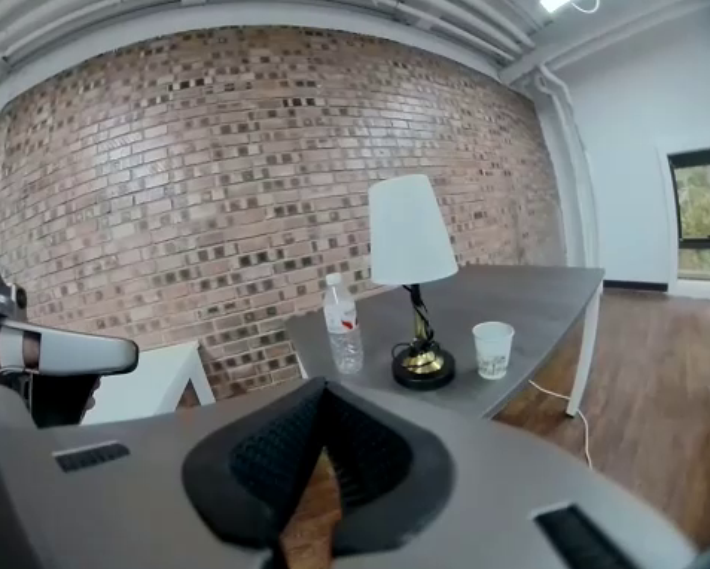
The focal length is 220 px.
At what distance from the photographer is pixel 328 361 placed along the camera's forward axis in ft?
1.84

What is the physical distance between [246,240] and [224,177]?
0.953 ft

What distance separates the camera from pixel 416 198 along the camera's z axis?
1.120 ft

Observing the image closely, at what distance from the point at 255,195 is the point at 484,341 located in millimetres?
929

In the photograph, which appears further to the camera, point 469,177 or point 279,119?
point 469,177

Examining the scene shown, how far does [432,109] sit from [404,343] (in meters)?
1.48

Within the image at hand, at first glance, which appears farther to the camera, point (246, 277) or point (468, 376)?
point (246, 277)

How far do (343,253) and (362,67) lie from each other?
112.0 centimetres

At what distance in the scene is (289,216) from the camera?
915mm

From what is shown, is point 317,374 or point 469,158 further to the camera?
point 469,158

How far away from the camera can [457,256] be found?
136.7 centimetres

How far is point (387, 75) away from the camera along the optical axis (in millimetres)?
1052

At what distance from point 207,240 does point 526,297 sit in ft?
3.95

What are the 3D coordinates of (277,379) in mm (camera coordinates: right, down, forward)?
(-348, 447, 967)

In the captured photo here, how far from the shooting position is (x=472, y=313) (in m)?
0.68

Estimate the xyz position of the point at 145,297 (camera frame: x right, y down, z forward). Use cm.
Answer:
(-85.6, 7.1, 68.6)

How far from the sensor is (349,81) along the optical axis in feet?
3.14

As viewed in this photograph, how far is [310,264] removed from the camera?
3.210 feet

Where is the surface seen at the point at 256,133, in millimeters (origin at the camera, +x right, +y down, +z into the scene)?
(-421, -675, 804)

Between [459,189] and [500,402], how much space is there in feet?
4.43

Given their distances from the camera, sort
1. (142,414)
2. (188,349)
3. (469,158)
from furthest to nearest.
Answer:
1. (469,158)
2. (188,349)
3. (142,414)

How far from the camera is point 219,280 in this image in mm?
819

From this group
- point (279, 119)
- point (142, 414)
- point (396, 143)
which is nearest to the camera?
point (142, 414)
